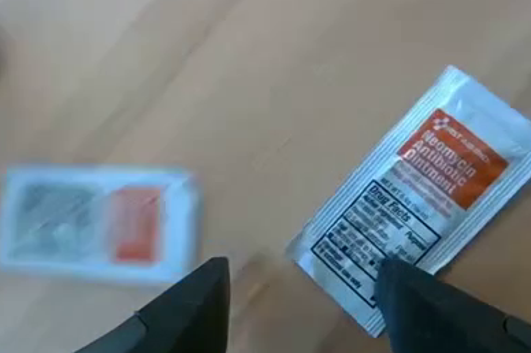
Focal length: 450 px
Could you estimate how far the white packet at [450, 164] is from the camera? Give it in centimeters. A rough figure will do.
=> 11 cm
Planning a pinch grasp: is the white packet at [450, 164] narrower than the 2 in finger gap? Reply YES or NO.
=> YES
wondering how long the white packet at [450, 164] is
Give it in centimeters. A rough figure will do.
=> 6 cm
